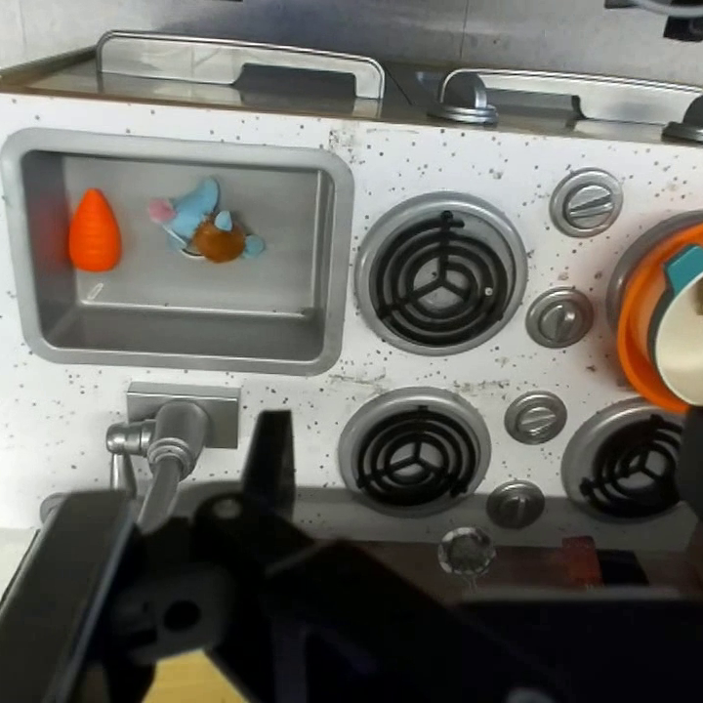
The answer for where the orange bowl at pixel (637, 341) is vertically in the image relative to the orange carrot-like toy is down.
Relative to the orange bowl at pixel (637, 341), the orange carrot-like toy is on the left in the image.
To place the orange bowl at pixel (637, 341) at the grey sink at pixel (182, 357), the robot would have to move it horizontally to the left in the image.
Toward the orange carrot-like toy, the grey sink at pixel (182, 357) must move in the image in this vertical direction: up.
